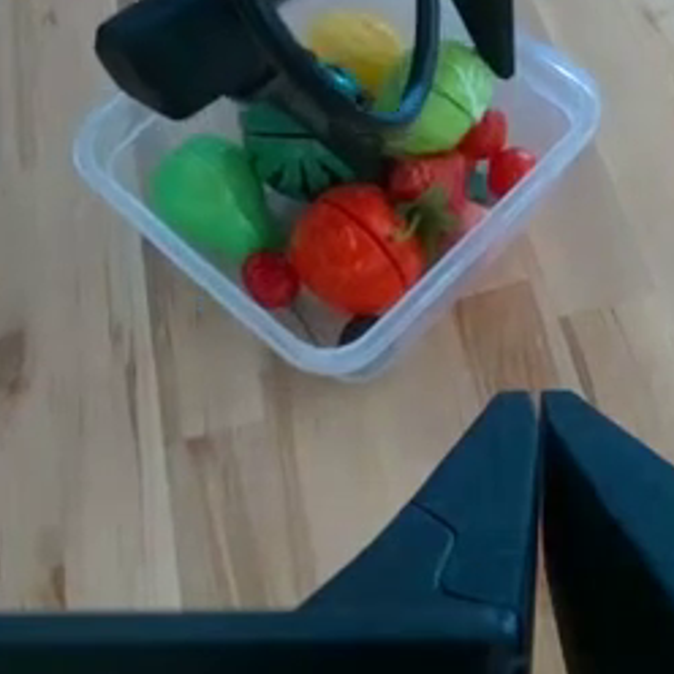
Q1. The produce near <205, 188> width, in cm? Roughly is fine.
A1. 4

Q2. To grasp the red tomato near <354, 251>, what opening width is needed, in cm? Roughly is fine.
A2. 4

